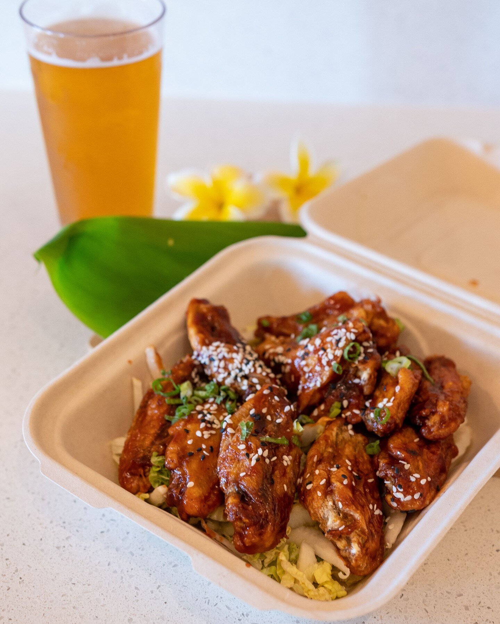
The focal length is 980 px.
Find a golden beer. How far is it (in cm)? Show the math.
Position in the image: (100, 115)
Opposite edges: (90, 18), (107, 212)
Size in the image = √((107 − 90)² + (212 − 18)²) = 195 px
Physical size ≈ 12.1 cm
Depth = focal length × physical size ÷ size in the image = 980 × 12.1 ÷ 195 = 60.8 cm
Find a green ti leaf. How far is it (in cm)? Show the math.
Position in the image: (135, 261)
Opposite edges: (53, 282), (298, 226)
Size in the image = √((298 − 53)² + (282 − 226)²) = 251 px
Physical size ≈ 15.2 cm
Depth = focal length × physical size ÷ size in the image = 980 × 15.2 ÷ 251 = 59.3 cm
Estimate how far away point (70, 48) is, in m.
0.578
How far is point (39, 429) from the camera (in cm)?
46.1
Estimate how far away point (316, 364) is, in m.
0.497
